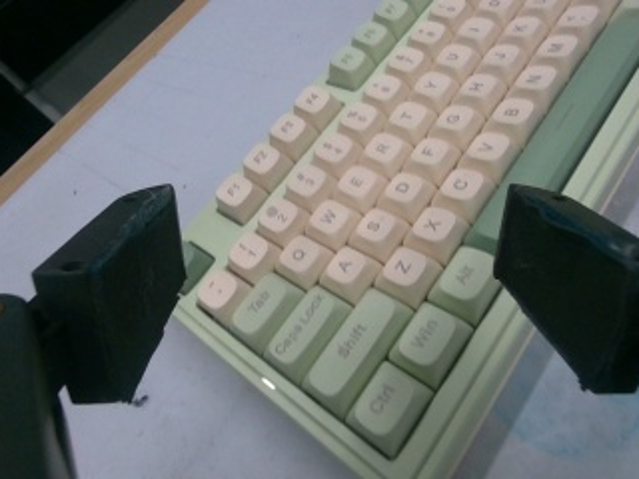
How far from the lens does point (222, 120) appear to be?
29.2 cm

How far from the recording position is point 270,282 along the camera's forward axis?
6.35 inches

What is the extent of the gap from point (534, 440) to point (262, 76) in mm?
267

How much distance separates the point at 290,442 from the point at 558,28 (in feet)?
0.649

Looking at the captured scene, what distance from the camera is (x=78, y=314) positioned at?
0.070 m

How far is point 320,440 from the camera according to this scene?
0.440ft

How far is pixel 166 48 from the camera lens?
0.390 m

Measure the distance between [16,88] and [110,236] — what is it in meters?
1.639

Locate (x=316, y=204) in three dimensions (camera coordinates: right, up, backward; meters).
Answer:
(-0.001, 0.014, -0.177)

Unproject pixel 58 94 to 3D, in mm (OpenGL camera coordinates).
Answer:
(-876, 487, -1446)

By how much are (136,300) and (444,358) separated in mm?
89

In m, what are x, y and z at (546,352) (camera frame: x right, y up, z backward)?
(0.075, -0.038, -0.144)

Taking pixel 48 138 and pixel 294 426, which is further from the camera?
pixel 48 138

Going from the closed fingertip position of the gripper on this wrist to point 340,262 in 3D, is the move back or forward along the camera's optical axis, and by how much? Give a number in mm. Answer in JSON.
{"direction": "forward", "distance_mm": 49}

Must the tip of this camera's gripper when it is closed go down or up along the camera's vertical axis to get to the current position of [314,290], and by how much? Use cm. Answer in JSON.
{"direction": "down", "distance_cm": 2.3}

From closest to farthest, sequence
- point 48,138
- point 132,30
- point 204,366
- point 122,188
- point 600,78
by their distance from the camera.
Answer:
1. point 600,78
2. point 204,366
3. point 122,188
4. point 48,138
5. point 132,30

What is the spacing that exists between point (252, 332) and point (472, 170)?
9.8 cm

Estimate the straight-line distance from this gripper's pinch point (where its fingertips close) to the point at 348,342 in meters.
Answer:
0.050

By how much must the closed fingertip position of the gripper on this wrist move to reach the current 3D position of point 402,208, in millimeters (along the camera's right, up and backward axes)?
(26, 7, -53)

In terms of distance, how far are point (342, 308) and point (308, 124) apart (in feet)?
0.298

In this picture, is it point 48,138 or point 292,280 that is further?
point 48,138

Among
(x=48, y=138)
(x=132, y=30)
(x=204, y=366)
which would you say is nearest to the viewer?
(x=204, y=366)

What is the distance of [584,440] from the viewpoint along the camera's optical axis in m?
0.127

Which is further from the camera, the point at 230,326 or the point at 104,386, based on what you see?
the point at 230,326

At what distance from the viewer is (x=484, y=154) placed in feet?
0.521

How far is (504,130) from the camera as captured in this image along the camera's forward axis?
164 mm

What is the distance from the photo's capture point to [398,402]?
125 millimetres
